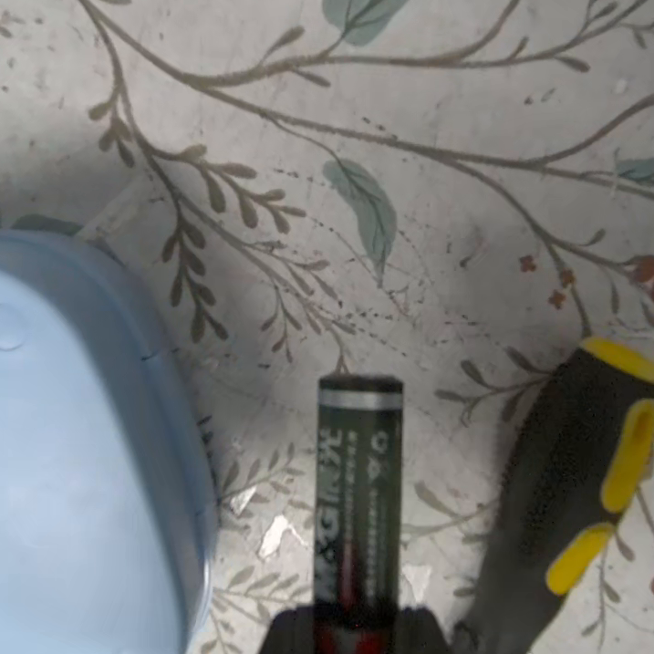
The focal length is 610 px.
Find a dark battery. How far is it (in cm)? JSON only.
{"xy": [358, 496], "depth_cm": 9.2}
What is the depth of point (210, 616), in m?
0.148
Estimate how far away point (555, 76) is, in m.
0.137
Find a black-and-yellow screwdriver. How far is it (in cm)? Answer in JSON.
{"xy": [565, 515], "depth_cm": 12.6}
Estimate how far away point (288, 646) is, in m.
0.083
